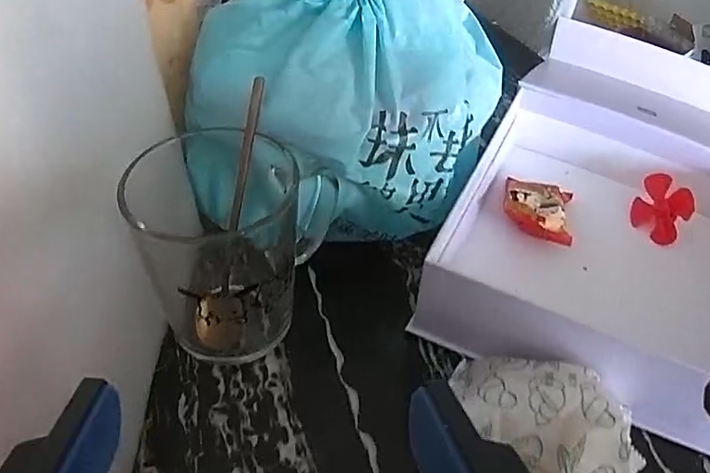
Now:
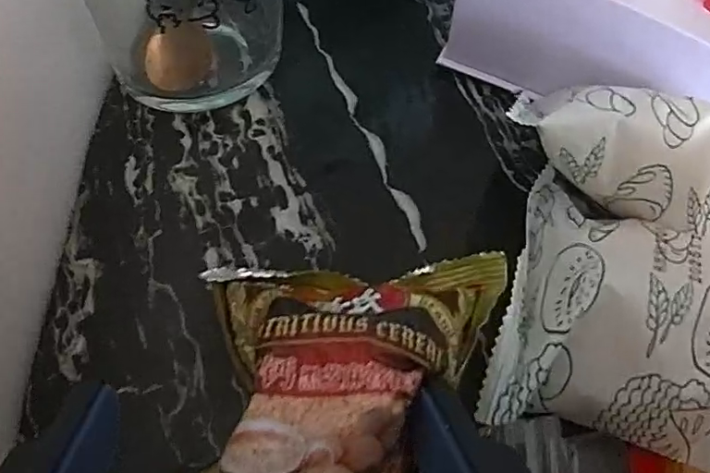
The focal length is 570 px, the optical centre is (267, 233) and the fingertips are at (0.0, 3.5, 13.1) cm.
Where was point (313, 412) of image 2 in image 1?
out of view
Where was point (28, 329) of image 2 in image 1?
out of view
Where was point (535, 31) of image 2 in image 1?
[473, 317]
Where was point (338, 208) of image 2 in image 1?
[322, 445]
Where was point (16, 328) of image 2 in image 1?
out of view
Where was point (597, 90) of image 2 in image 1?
[497, 384]
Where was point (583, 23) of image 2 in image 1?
[505, 317]
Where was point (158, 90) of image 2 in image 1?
[203, 346]
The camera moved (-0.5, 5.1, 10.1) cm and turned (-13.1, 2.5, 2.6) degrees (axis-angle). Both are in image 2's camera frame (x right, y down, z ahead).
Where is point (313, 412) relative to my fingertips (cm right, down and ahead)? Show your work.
In image 1: out of view, so can't triangulate
Depth by eye ≈ 10.9 cm
Right of the camera ≈ 0.9 cm
Down from the camera ≈ 3.6 cm
Offset = (right, down, depth) - fingertips = (0.9, 3.6, 10.9) - (0.0, 3.5, 13.1) = (0.9, 0.1, -2.2) cm
Is that point where the fingertips would close? yes
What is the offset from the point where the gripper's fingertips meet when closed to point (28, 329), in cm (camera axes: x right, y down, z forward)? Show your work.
In image 1: out of view, so can't triangulate
Depth by eye ≈ 17.0 cm
Right of the camera ≈ -7.7 cm
Down from the camera ≈ 3.1 cm
Offset = (right, down, depth) - fingertips = (-7.7, 3.1, 17.0) - (0.0, 3.5, 13.1) = (-7.7, -0.4, 3.9) cm
Is that point where the fingertips would close? no
